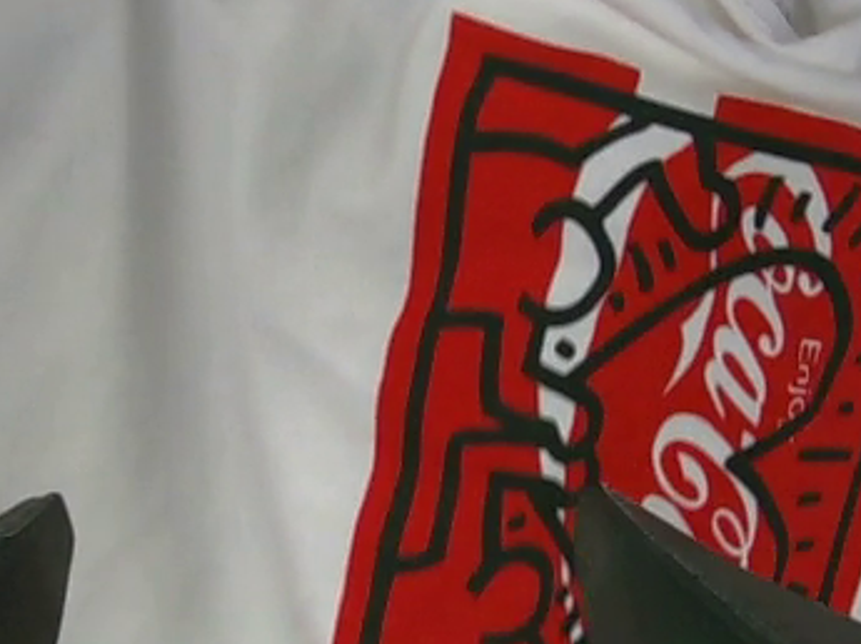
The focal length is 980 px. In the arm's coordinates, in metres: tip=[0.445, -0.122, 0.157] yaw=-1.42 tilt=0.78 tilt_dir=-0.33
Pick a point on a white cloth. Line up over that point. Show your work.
White cloth: pixel (56, 141)
Where the gripper would land: (112, 367)
Gap right in the picture: about -0.013 m
Gap up in the picture: about 0.063 m
Picture right, in the arm's axes = (cos(yaw), sin(yaw)) = (cos(-1.42), sin(-1.42)) = (0.150, -0.989)
Picture up, in the arm's axes = (-sin(yaw), cos(yaw)) = (0.989, 0.150)
Move = gap right * picture right + gap up * picture up = -0.013 * (0.150, -0.989) + 0.063 * (0.989, 0.150) = (0.060, 0.022) m
Goal = tip + move = (0.445, -0.122) + (0.060, 0.022) = (0.505, -0.100) m
Distance to move = sqrt(0.060^2 + 0.022^2) = 0.064 m
Lined up already (within 0.02 m)? 0.064 >= 0.02, so no
